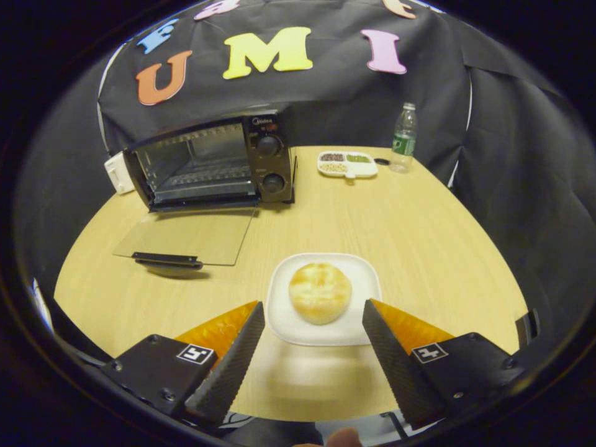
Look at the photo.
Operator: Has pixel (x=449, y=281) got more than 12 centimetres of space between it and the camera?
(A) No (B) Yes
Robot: (B) Yes
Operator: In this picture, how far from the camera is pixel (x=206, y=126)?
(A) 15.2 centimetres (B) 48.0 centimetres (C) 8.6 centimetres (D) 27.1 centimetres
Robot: (D) 27.1 centimetres
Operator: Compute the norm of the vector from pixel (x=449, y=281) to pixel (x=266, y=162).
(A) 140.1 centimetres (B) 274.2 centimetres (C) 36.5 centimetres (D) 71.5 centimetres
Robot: (C) 36.5 centimetres
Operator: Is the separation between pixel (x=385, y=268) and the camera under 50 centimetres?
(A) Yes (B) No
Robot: (A) Yes
